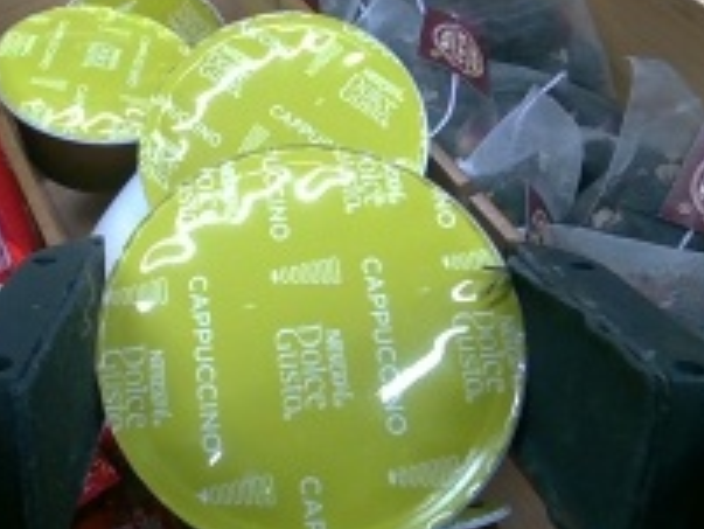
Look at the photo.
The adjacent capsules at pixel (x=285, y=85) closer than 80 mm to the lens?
No

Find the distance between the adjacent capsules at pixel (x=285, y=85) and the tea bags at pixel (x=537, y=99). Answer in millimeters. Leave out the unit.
54

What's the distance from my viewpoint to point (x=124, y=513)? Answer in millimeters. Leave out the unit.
137

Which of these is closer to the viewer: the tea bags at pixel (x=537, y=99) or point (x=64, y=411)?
point (x=64, y=411)

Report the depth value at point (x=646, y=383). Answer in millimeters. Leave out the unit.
73

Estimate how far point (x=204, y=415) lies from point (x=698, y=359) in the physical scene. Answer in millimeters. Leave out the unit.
48

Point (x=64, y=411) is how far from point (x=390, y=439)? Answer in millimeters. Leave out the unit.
34

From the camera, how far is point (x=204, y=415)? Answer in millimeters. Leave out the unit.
81

